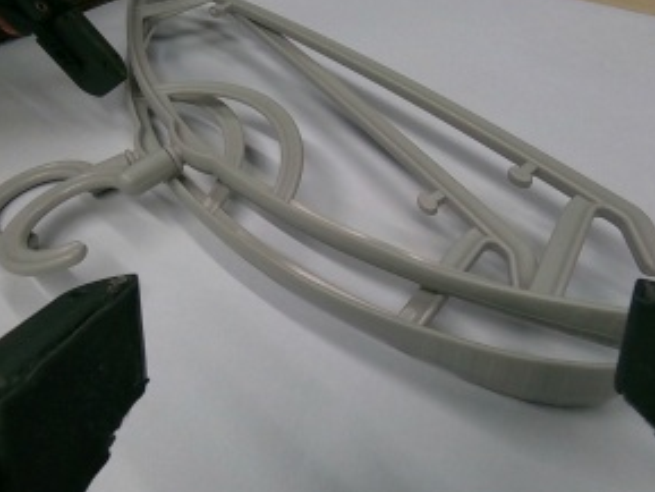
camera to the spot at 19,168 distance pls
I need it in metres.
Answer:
approximately 0.264 m
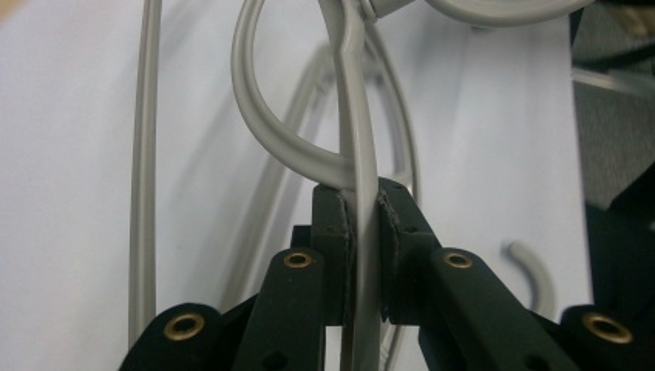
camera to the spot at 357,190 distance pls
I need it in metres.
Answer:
approximately 0.086 m
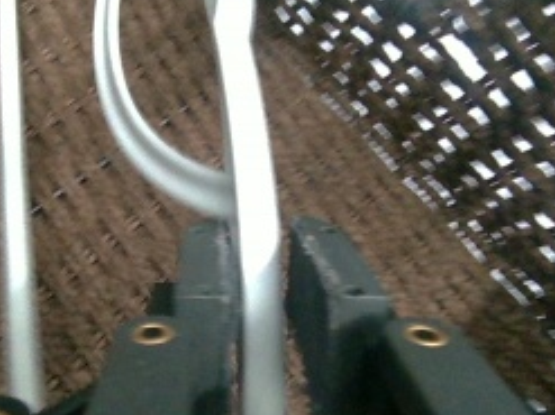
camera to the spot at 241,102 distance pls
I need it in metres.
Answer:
approximately 0.109 m
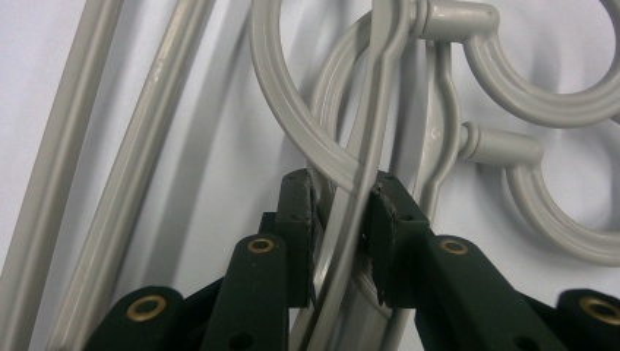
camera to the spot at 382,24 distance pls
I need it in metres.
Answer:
approximately 0.093 m
